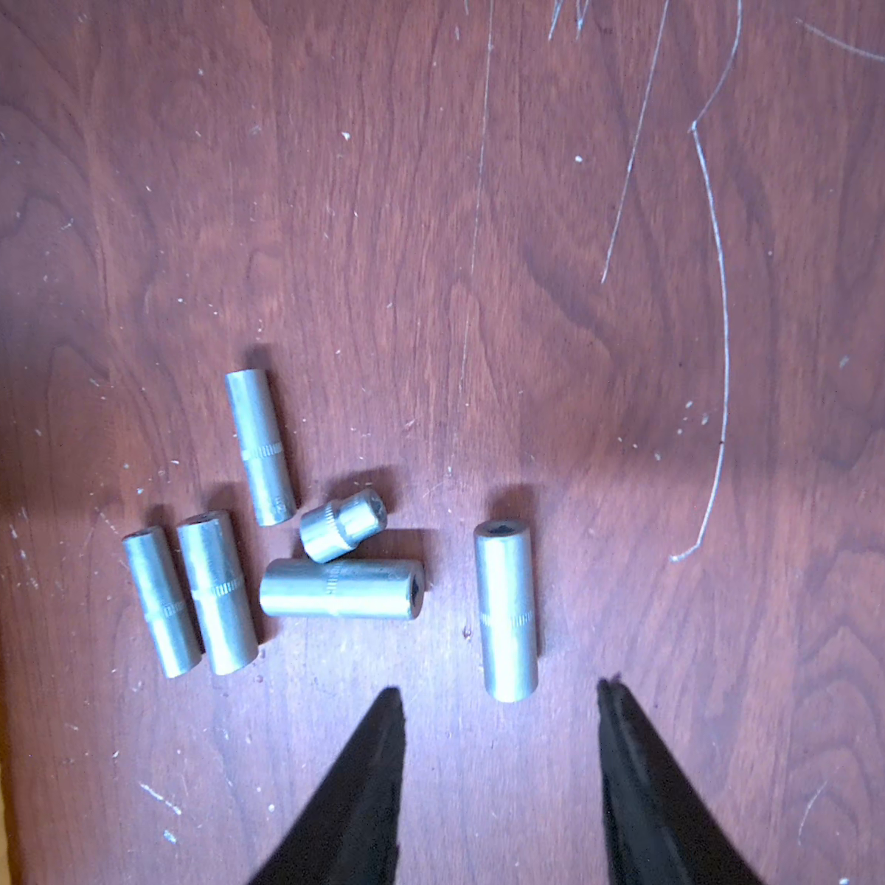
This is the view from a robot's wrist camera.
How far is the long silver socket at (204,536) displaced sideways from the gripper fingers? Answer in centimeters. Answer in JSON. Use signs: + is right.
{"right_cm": -9.6}

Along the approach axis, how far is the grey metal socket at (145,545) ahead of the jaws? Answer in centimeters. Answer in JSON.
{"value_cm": 6.5}

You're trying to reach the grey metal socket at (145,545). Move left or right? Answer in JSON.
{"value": "left"}

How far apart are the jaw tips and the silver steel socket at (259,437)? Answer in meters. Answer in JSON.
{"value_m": 0.107}

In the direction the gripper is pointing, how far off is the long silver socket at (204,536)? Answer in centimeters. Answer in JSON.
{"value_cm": 6.1}

